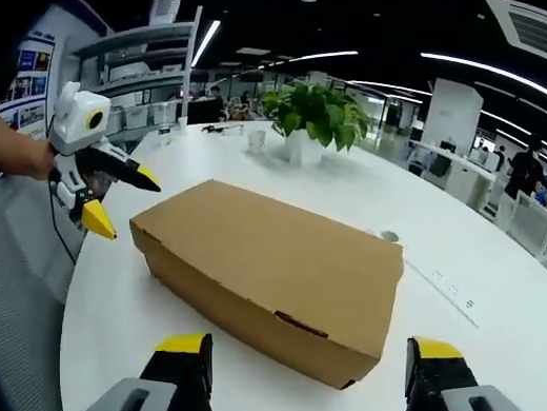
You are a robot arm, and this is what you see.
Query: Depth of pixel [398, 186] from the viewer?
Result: It's 0.7 m away.
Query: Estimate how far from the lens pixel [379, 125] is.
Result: Around 5.1 m.
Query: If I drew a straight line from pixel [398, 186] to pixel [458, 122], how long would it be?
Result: ~5.1 m
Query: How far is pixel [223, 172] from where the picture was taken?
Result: About 0.6 m.
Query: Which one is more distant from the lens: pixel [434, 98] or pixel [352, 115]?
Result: My answer is pixel [434, 98].
